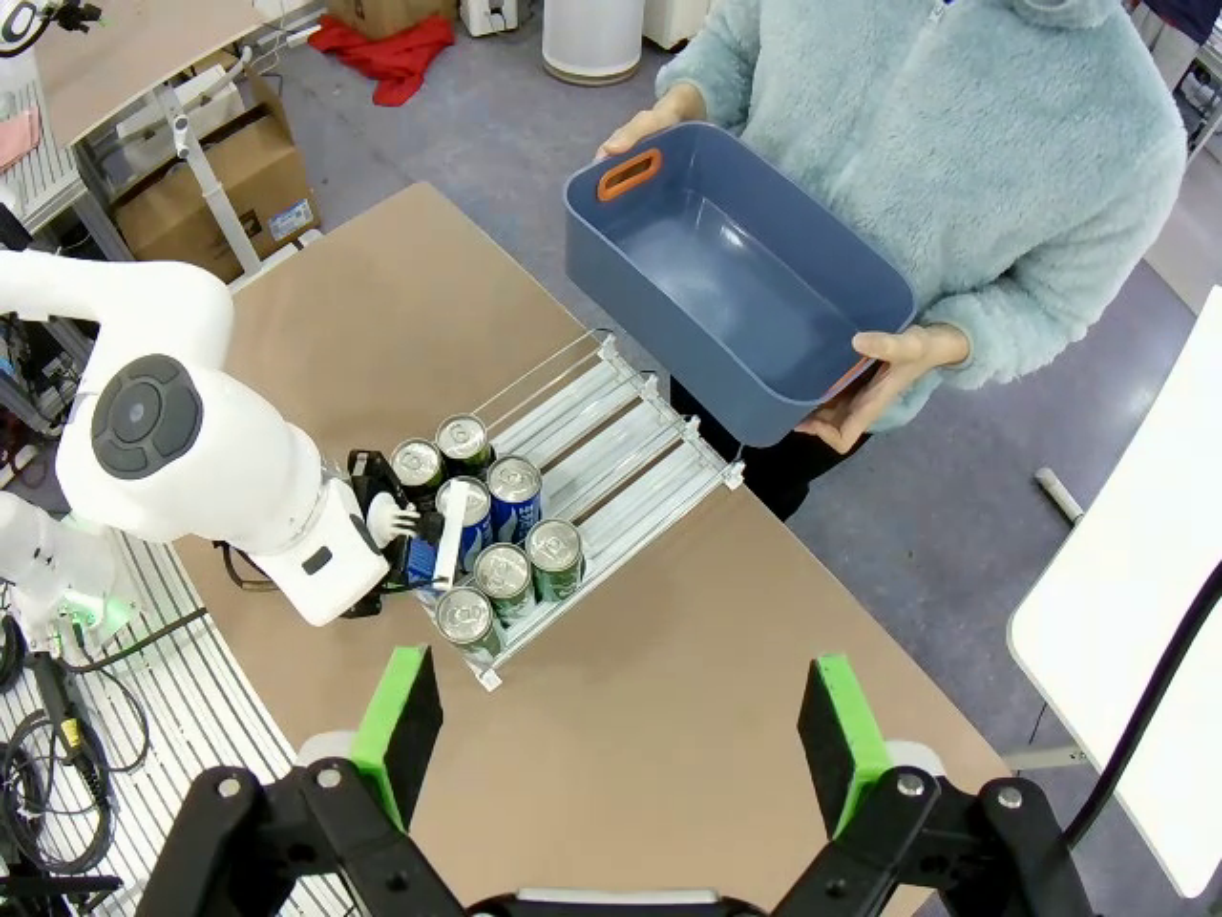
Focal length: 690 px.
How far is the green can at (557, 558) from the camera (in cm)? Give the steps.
True size ≈ 4.5 cm
Opposite edges: (533, 565), (581, 553)
Size in pixels = √((581 - 533)² + (565 - 553)²) = 49 px
Depth = focal length · true size / size in pixels = 690 · 4.5 / 49 = 63.4 cm
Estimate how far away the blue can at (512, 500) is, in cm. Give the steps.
True size ≈ 4.8 cm
Opposite edges: (491, 500), (541, 500)
Size in pixels = 541 - 491 = 50 px
Depth = focal length · true size / size in pixels = 690 · 4.8 / 50 = 66.2 cm
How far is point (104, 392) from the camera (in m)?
0.29
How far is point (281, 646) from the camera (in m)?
0.70
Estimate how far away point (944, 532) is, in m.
1.79
